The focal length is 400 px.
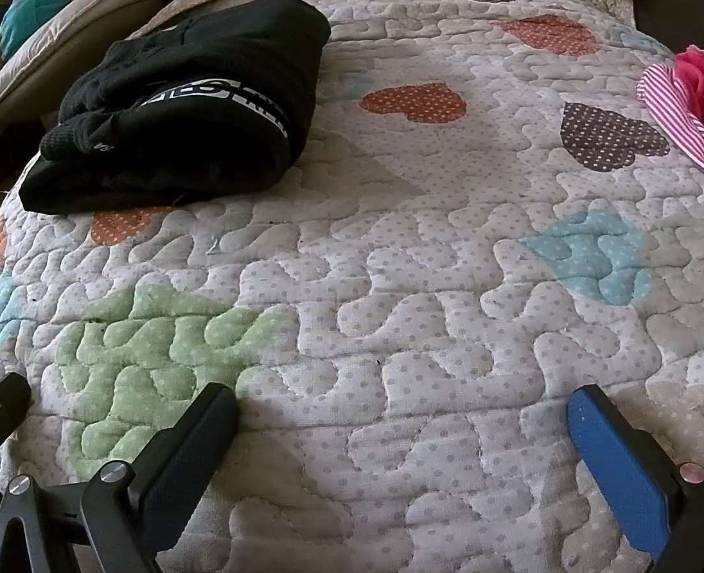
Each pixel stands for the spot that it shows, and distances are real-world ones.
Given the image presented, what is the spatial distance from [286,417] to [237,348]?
30 mm

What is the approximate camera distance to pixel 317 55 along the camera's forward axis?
0.187 meters

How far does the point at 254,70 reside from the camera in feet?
0.478

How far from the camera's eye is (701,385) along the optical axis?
0.091 metres

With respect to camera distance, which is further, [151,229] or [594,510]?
[151,229]

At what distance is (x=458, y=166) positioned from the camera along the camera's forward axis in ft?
0.585

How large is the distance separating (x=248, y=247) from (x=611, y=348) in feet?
0.461

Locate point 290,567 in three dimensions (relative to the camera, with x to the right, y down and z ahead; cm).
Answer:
(-1.8, 7.2, 8.2)

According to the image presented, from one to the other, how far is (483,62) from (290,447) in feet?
0.919

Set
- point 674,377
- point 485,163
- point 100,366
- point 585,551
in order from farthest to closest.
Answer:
point 485,163, point 100,366, point 674,377, point 585,551

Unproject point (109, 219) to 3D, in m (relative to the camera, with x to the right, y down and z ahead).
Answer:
(-0.129, -0.033, 0.178)

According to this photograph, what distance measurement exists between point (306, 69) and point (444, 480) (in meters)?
0.179

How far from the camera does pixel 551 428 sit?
0.097 meters

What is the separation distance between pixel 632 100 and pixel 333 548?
0.999 ft

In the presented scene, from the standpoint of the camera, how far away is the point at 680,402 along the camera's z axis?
9.1 centimetres

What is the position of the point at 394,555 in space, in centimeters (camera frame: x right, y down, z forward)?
(0.8, 6.7, 8.2)

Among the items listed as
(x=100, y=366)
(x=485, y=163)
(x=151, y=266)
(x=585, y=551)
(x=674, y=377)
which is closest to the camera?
(x=585, y=551)

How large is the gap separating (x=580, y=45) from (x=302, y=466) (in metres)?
0.361

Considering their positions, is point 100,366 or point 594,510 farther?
point 100,366

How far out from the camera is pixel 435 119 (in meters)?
0.206

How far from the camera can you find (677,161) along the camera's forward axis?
16.3 centimetres

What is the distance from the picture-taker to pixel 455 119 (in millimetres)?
204

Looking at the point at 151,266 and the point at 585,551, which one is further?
the point at 151,266
